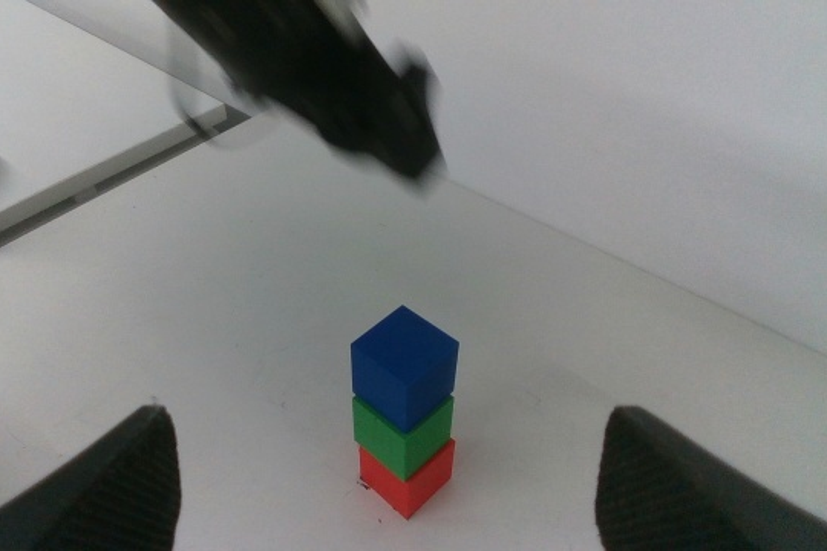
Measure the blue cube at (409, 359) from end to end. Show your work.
True size ≈ 6.7 cm
Edge pixels: (368, 401), (440, 329)
Apparent size = sqrt((440 - 368)^2 + (401 - 329)^2) = 102 px
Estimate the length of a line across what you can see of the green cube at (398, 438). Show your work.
True size ≈ 6.5 cm
Edge pixels: (356, 438), (449, 438)
Apparent size = 449 - 356 = 93 px
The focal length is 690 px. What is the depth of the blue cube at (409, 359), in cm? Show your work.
Distance = focal length * true size / apparent size = 690 * 6.7 / 102 = 45.3 cm
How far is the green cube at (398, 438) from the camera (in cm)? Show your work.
Distance = focal length * true size / apparent size = 690 * 6.5 / 93 = 48.2 cm
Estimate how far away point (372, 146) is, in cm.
28.9
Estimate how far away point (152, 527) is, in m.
0.107
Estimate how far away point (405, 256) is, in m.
0.721
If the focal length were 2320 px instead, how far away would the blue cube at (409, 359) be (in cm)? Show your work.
Distance = focal length * true size / apparent size = 2320 * 6.7 / 102 = 152.4 cm
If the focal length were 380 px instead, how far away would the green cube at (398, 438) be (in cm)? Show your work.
Distance = focal length * true size / apparent size = 380 * 6.5 / 93 = 26.6 cm
